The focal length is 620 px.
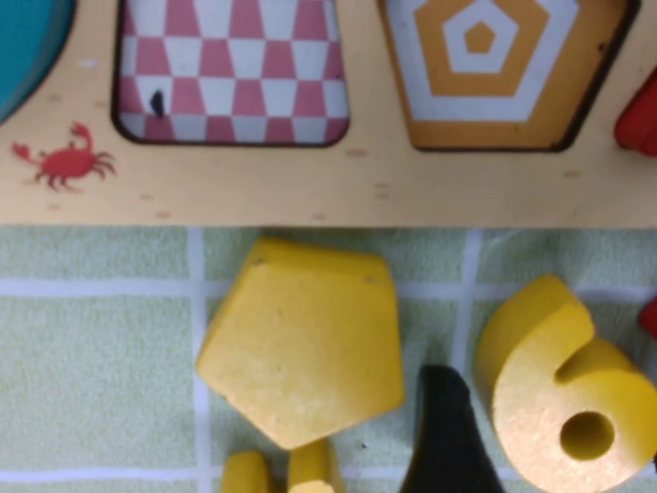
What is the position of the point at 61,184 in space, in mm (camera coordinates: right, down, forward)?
(-39, -10, 92)

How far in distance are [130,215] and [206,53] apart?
0.026 metres

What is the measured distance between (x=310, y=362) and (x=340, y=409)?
0.033ft

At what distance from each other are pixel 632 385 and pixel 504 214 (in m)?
0.037

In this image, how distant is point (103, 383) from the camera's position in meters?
0.114

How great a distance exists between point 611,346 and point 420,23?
0.216 ft

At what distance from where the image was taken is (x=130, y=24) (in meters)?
0.086

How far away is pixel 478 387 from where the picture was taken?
0.368 feet

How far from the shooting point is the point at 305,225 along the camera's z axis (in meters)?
0.094

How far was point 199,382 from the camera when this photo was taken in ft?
0.376

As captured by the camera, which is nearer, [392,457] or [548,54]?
[548,54]

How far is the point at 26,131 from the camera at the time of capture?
89 mm

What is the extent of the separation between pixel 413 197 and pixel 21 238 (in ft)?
0.212

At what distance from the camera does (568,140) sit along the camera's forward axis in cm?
9.2

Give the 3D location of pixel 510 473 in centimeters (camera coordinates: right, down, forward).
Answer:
(3.6, 4.4, 12.5)

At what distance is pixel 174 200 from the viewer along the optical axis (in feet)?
0.304

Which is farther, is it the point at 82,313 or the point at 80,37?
the point at 82,313

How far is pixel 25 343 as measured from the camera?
0.111m

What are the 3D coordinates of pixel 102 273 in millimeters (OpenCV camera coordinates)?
(-39, 4, 107)

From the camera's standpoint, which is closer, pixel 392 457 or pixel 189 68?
pixel 189 68
